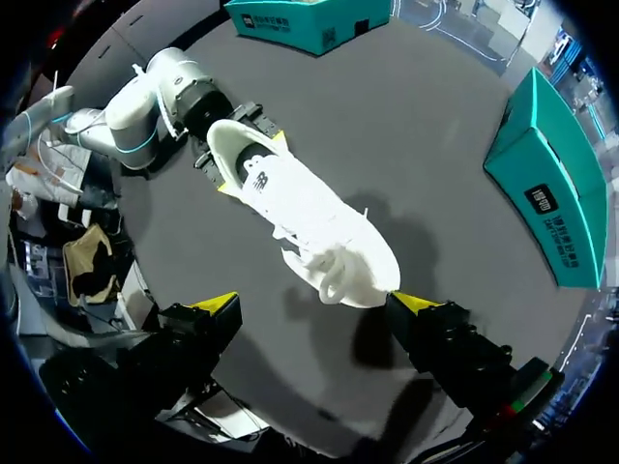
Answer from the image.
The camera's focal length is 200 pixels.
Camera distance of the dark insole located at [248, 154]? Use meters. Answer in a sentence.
The dark insole located at [248, 154] lies at roughly 0.266 m from the camera.
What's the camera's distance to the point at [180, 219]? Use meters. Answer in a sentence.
Looking through the camera, the point at [180, 219] is about 0.326 m away.
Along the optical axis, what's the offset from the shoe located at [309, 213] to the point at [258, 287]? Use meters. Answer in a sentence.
The additional distance from the camera to the point at [258, 287], beyond the shoe located at [309, 213], is 0.096 m.
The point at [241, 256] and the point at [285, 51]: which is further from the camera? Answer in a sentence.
Comparing the point at [285, 51] and the point at [241, 256], the more distant object is the point at [285, 51].
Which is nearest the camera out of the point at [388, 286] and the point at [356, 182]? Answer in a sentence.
Between the point at [388, 286] and the point at [356, 182], the lens is nearest to the point at [388, 286].
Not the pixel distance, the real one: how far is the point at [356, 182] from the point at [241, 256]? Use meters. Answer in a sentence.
The point at [356, 182] and the point at [241, 256] are 0.203 m apart.
